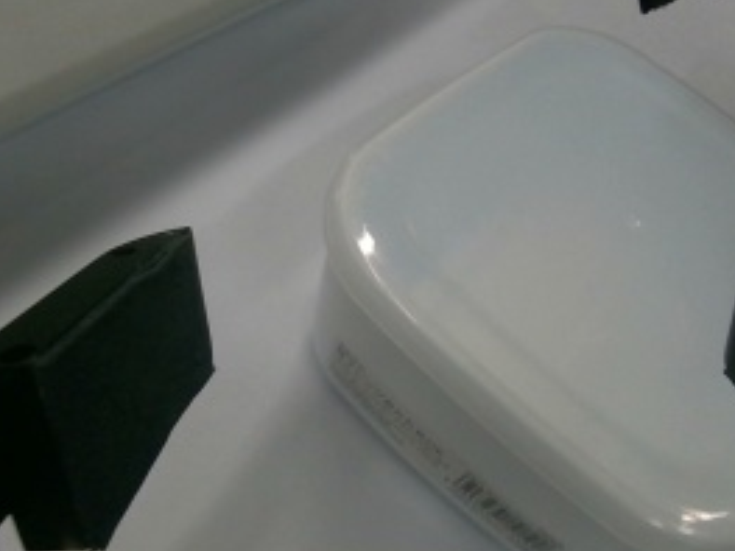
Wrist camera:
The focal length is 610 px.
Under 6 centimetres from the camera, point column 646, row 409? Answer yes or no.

No

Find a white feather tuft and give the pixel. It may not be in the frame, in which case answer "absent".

absent

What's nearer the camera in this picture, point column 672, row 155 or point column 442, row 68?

Point column 672, row 155

